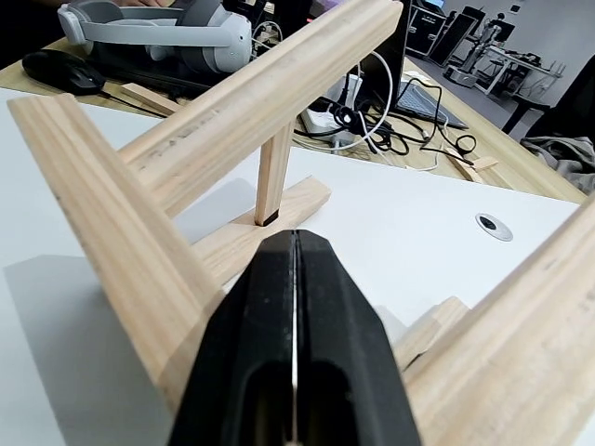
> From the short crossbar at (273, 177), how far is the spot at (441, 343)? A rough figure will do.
~15 cm
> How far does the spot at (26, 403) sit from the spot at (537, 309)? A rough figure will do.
Roughly 24 cm.
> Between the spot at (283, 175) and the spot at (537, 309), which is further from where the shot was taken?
The spot at (283, 175) is farther.
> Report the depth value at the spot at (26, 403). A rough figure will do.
I'd say 15 cm.
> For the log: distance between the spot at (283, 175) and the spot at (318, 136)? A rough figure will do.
Close to 28 cm.
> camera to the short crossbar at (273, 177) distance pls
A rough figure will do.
Somewhere near 20 cm.
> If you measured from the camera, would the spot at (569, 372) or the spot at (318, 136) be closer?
Pretty sure it's the spot at (569, 372).
